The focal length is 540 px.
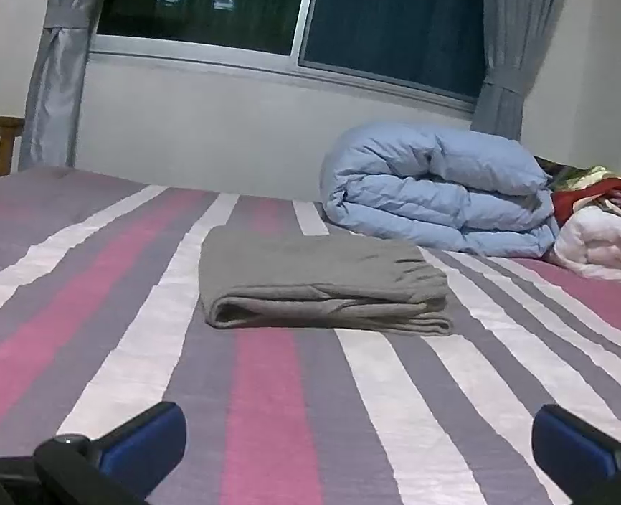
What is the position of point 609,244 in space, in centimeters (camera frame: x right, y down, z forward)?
(70.5, -2.6, 113.2)

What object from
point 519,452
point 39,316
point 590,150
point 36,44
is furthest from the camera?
point 590,150

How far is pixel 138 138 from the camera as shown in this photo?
1897 millimetres

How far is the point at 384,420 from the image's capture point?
1.238 ft

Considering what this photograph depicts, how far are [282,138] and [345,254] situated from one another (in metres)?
1.374

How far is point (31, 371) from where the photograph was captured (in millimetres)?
362

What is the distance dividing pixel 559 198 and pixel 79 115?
1657 millimetres

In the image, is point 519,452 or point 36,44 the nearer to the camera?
point 519,452

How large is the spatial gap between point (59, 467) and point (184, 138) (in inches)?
76.62

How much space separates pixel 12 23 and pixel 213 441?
2.027 meters

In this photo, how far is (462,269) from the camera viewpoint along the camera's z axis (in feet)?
3.096

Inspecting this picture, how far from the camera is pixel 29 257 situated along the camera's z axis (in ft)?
2.119

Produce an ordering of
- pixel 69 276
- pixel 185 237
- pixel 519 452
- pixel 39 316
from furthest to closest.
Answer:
pixel 185 237, pixel 69 276, pixel 39 316, pixel 519 452

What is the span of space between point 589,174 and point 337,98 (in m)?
1.067

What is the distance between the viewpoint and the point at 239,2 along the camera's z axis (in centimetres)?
190.2

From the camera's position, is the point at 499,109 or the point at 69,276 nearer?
the point at 69,276

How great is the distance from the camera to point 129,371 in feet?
1.288

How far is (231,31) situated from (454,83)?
3.029 ft

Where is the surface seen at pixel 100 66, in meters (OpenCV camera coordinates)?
(-0.802, -0.702, 1.828)

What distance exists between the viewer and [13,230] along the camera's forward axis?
0.751 m

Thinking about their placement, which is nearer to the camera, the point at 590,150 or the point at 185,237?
the point at 185,237

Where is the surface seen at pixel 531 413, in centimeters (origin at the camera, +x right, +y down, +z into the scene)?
(18.9, 13.9, 42.0)

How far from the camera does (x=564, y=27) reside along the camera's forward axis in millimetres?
2005
